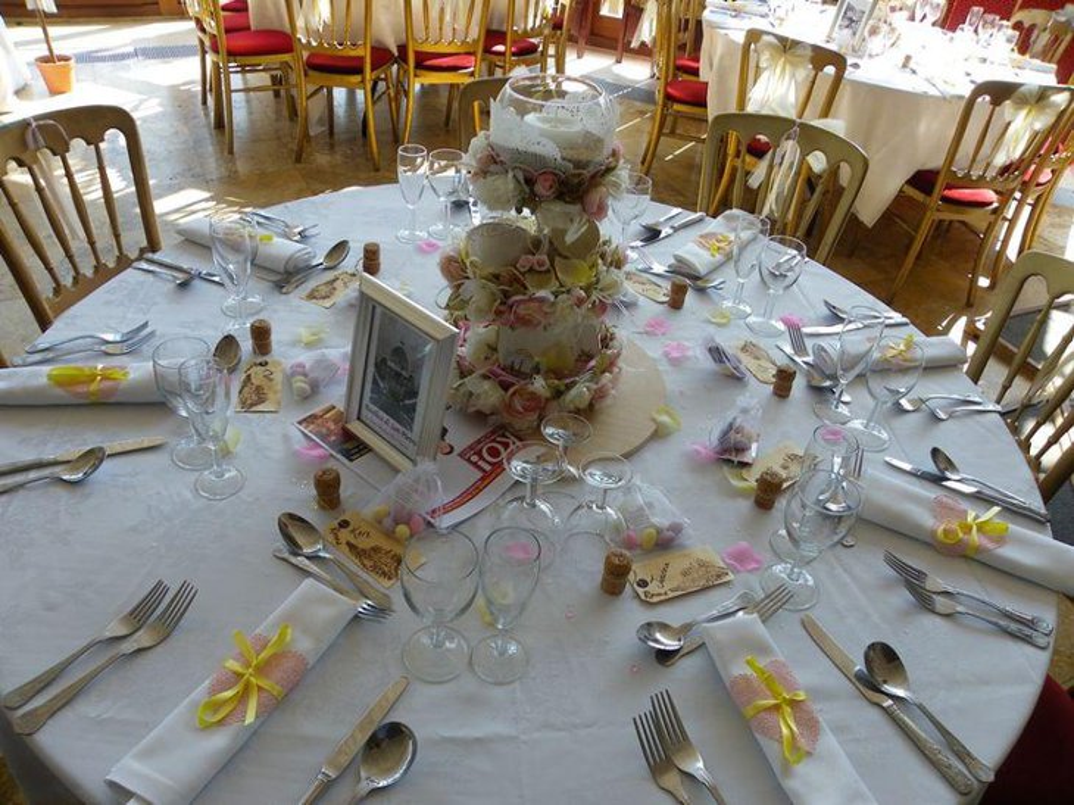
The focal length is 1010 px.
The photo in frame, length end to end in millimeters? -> 186 mm.
